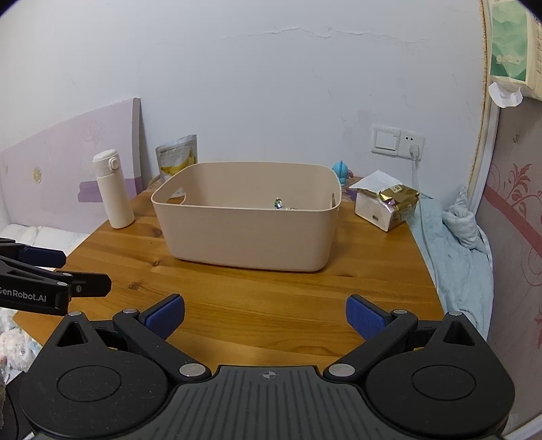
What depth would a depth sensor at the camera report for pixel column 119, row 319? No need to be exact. 8 cm
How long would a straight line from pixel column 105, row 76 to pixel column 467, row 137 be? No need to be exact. 134 cm
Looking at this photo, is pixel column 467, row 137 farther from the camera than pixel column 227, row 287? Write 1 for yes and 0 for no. 1
